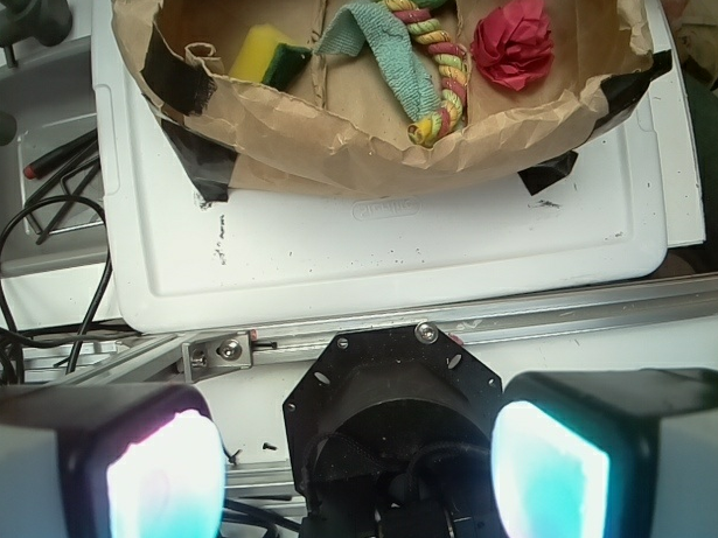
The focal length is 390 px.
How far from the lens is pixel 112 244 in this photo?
0.28 meters

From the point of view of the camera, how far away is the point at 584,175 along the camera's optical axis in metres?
0.28

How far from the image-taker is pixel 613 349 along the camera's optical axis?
28.2 centimetres

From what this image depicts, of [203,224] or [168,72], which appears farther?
[203,224]

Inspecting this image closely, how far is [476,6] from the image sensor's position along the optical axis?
26.9 centimetres

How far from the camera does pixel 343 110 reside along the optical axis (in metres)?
0.28

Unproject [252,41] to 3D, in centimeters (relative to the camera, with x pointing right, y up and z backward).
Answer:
(-7.6, 16.4, -26.8)

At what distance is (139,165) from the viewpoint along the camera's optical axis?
0.28 m

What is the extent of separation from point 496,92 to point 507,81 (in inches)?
0.52

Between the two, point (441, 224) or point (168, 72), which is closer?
point (168, 72)

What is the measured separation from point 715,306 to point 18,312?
0.57m

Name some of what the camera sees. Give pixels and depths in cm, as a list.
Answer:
- green sponge [269, 54]: 26.0 cm
- bag [371, 146]: 14.7 cm

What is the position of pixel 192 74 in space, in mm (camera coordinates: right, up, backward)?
(-64, 75, -143)

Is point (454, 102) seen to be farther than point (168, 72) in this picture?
Yes

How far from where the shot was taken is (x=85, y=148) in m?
0.30

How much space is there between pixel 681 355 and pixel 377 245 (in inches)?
9.75

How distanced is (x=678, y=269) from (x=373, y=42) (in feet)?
0.92

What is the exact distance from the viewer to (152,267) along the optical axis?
0.918 ft
